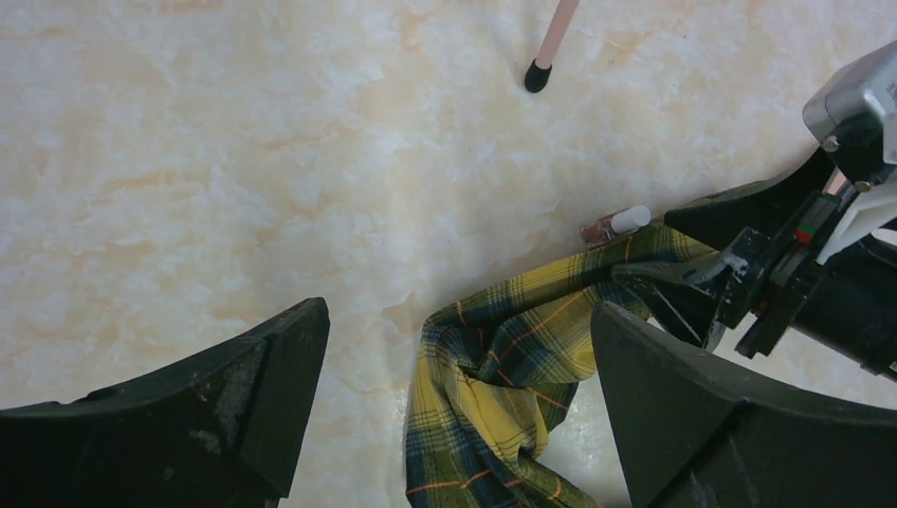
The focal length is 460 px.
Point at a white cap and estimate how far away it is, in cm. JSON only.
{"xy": [634, 217], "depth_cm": 32.9}
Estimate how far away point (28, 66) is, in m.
0.336
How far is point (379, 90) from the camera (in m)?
0.379
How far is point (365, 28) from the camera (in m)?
0.386
